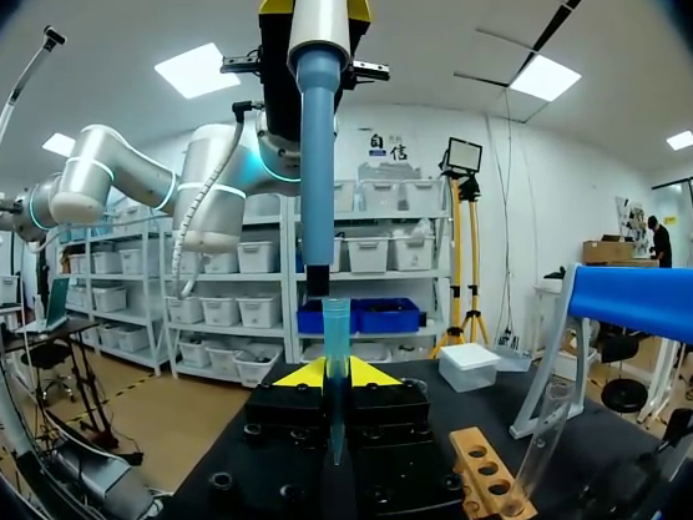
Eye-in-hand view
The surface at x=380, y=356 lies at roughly 1.95 m from the camera.
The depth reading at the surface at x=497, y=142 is 2.32 m.
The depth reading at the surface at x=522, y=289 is 2.28 m.
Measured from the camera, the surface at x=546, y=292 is 1.85 m away.
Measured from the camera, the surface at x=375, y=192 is 1.84 m away.
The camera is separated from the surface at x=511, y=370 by 0.47 m.
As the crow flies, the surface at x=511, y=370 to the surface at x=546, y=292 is 1.99 m.
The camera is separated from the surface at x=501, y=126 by 2.32 m.
